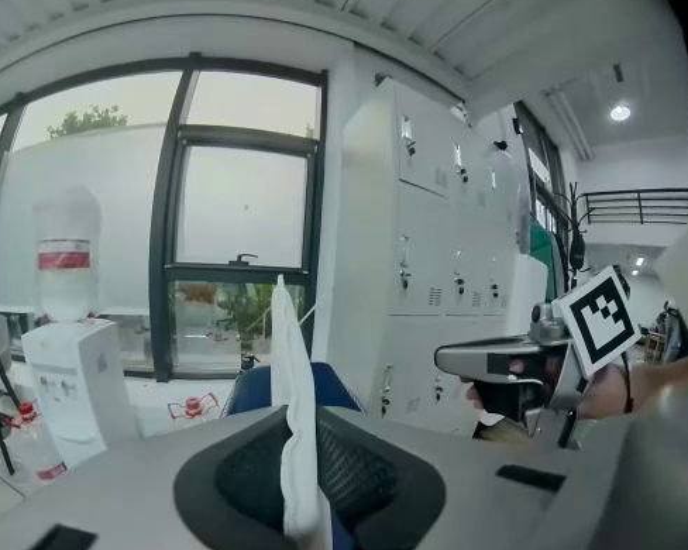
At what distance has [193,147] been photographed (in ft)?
3.557

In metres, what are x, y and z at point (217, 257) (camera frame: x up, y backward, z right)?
(0.127, -1.187, -0.777)

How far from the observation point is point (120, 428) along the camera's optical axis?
467 millimetres

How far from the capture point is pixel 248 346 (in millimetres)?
1307

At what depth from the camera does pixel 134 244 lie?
94.2 centimetres

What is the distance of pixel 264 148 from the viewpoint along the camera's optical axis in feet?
4.194

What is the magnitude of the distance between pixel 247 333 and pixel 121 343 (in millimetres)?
900

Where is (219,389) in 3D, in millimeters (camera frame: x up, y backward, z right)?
(-690, -1023, -733)

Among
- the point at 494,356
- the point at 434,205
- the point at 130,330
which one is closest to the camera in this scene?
the point at 494,356

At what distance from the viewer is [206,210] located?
1.145 meters

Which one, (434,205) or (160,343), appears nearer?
(434,205)

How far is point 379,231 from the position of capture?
80.7cm

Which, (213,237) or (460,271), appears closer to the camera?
(460,271)

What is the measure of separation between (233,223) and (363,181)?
0.826m

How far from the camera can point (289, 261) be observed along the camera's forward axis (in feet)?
4.567

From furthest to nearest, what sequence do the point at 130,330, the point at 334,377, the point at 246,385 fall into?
the point at 130,330, the point at 334,377, the point at 246,385

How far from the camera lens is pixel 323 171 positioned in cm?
142.0

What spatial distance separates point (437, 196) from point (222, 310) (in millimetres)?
1341

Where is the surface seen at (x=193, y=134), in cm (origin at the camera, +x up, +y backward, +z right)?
(93.4, -103.9, -89.3)

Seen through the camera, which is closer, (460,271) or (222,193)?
(460,271)

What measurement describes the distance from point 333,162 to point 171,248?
1.142 m

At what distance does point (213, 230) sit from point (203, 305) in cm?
48.7

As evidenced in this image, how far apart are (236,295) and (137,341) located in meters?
0.768
